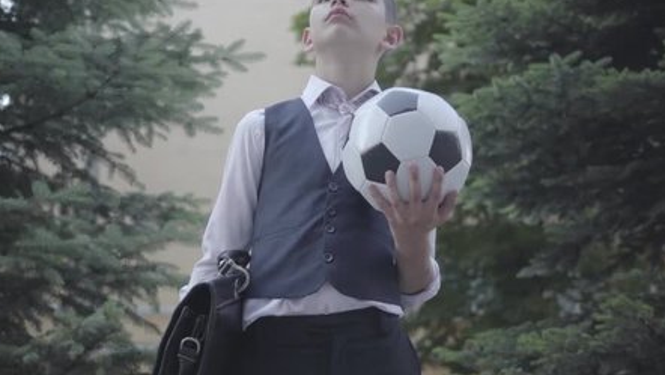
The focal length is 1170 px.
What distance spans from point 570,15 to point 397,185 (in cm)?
542

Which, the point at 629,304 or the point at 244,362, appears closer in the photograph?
the point at 244,362

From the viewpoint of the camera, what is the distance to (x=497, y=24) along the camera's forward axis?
759 cm

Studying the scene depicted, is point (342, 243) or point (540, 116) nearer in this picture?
point (342, 243)

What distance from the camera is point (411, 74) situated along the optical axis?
11925 mm

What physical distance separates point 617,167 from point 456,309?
4.14 metres

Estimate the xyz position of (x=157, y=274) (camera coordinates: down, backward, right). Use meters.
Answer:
(0.45, -6.05, -0.91)

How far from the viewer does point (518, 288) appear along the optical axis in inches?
416

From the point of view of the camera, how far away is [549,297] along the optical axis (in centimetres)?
990

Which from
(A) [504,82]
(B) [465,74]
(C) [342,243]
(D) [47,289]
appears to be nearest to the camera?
(C) [342,243]

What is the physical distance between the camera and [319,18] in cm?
297

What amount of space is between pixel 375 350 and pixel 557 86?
4.52m

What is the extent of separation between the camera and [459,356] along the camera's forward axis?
7.53 metres

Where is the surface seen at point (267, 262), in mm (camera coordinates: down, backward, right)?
(177, -2754, -154)

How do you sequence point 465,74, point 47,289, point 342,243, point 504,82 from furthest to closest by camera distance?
point 465,74, point 504,82, point 47,289, point 342,243

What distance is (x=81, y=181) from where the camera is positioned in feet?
22.4

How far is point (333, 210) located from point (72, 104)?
389 cm

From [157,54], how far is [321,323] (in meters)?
3.97

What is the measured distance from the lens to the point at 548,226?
792cm

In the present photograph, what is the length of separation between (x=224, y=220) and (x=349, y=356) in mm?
493

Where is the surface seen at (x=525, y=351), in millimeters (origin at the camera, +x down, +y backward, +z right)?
(984, -7107, 1160)

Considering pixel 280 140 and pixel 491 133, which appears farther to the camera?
pixel 491 133

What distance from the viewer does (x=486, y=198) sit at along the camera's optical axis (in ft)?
25.2
